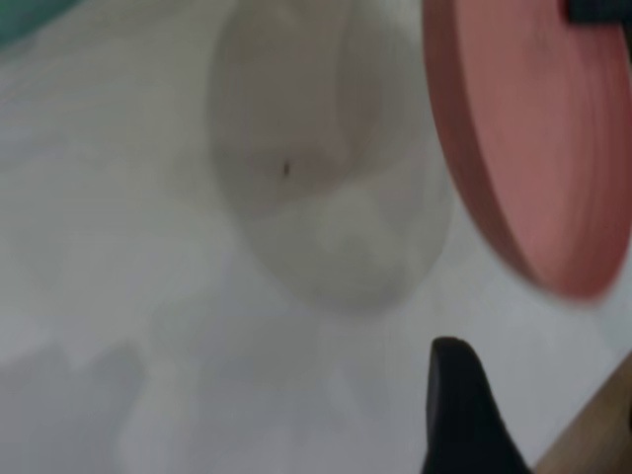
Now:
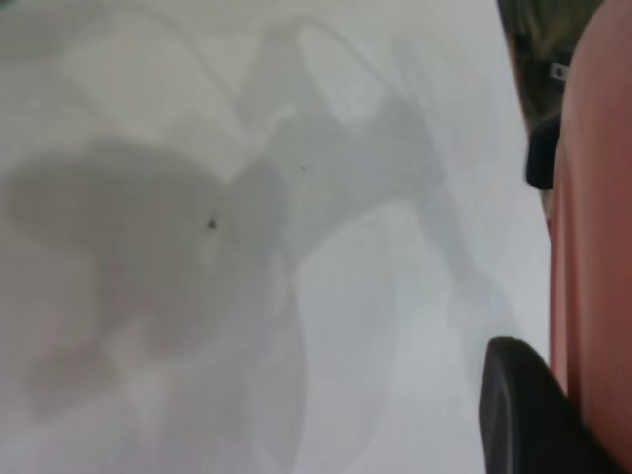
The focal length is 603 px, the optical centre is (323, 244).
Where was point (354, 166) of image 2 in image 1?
[396, 166]
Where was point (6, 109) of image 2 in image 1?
[134, 146]
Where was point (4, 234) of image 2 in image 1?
[137, 231]
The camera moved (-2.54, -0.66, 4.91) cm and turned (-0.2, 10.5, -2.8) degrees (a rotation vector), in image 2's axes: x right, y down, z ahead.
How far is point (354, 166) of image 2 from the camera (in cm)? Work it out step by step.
In image 1: (396, 166)
Lens distortion: small
Without the rotation = (396, 166) rotated by (0.2, -10.5, 2.8) degrees = (289, 165)
Parallax in x = 289 - 354 = -65 px
Pixels from centre = 289 - 323 = -34 px
Depth = (focal length * move right - pixels from centre * move ahead) / parallax = (603 * (-2.54) - (-34) * 4.91) / (-65) = (-1531.62 - (-166.94)) / (-65) = -1364.68 / (-65) = 21.0 cm
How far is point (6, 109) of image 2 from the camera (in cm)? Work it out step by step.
In image 1: (134, 146)
Lens distortion: small
Without the rotation = (134, 146) rotated by (0.2, -10.5, 2.8) degrees = (9, 123)
Parallax in y = 123 - 109 = 14 px
Pixels from centre = 123 - 244 = -121 px
Depth = (focal length * move down - pixels from centre * move ahead) / parallax = (603 * (-0.66) - (-121) * 4.91) / 14 = (-397.98 - (-594.11)) / 14 = 196.13 / 14 = 14.0 cm
